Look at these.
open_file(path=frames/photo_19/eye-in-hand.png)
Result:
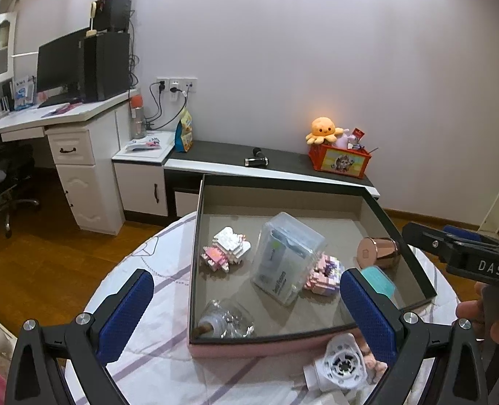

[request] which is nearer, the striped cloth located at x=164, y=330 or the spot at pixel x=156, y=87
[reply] striped cloth located at x=164, y=330
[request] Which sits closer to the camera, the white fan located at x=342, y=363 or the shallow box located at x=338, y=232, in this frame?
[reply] white fan
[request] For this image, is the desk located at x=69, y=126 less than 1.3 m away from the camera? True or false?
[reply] True.
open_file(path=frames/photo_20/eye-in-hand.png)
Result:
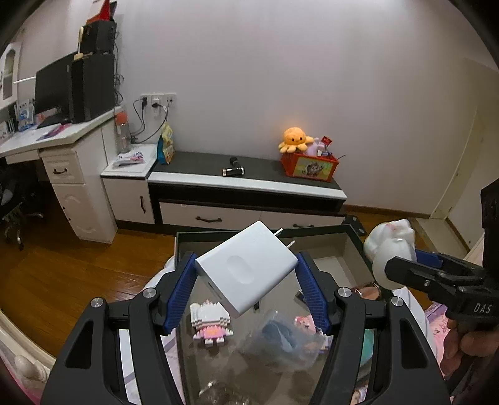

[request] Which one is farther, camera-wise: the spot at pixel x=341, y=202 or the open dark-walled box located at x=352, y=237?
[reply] spot at pixel x=341, y=202
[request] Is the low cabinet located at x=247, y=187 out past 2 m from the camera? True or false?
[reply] False.
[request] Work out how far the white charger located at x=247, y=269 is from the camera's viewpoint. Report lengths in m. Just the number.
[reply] 0.098
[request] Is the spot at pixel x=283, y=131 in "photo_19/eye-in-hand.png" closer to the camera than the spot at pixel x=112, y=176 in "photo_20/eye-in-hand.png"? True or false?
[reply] False.
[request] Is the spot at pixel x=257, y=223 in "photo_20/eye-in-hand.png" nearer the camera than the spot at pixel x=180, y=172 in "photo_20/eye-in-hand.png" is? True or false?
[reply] True.
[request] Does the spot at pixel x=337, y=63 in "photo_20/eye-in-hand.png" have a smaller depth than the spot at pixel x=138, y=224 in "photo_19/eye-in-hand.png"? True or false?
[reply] True.
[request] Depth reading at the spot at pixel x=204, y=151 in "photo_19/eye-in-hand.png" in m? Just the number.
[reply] 1.231
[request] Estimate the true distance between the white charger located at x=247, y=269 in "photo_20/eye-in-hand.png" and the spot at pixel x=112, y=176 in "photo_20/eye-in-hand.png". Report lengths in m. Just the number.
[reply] 1.059
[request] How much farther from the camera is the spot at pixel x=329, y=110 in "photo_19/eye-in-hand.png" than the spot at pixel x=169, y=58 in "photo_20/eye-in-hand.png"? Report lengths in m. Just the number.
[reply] 0.406
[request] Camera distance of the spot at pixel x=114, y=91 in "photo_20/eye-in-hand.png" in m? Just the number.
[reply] 0.824
